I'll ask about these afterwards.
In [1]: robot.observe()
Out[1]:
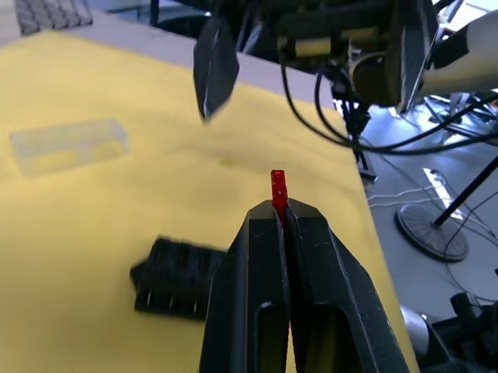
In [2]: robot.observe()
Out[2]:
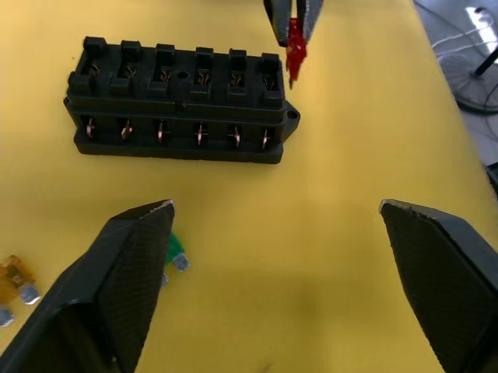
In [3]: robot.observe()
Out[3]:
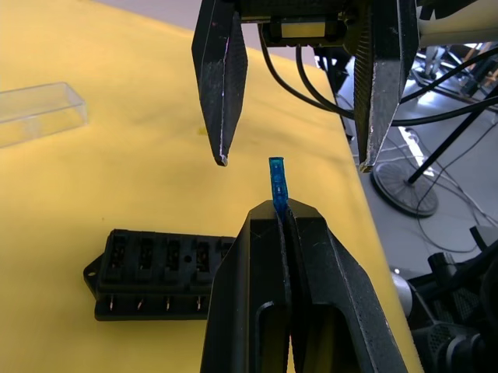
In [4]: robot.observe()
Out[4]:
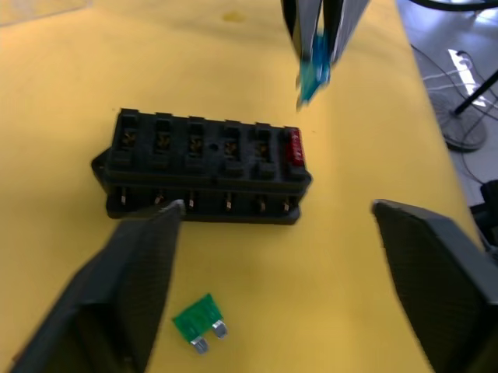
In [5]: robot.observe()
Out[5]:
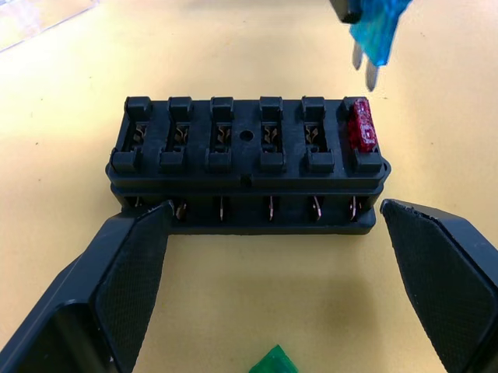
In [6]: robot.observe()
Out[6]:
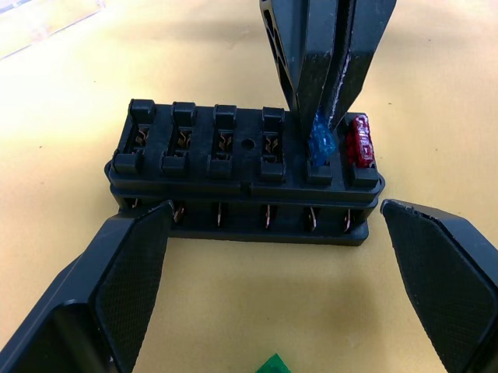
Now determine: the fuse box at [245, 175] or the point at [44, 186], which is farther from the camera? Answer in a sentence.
The point at [44, 186] lies farther out.
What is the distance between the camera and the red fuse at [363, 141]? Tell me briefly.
Looks like 10.3 cm.
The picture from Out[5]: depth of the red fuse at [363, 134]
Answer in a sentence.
I'd estimate 9.9 cm.
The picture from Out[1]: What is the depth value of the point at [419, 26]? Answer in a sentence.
The point at [419, 26] sits about 11.1 cm away.
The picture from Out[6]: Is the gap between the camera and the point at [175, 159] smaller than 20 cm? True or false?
True.
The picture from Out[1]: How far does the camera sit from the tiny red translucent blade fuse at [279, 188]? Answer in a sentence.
The camera is 9.8 cm from the tiny red translucent blade fuse at [279, 188].
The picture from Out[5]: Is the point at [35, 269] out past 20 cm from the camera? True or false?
False.
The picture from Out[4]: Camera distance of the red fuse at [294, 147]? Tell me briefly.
15.1 cm, roughly.
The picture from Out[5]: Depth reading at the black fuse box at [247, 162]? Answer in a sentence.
It's about 10.2 cm away.
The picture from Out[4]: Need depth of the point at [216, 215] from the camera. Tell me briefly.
Estimated at 14.7 cm.
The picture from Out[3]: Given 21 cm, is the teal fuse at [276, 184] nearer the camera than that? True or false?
True.
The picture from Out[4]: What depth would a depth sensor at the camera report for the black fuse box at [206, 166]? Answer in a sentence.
It's about 13.9 cm away.
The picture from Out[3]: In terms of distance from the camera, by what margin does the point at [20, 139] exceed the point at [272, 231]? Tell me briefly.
Just about 15.9 cm.
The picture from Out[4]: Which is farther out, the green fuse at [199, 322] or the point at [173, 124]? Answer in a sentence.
It's the point at [173, 124].
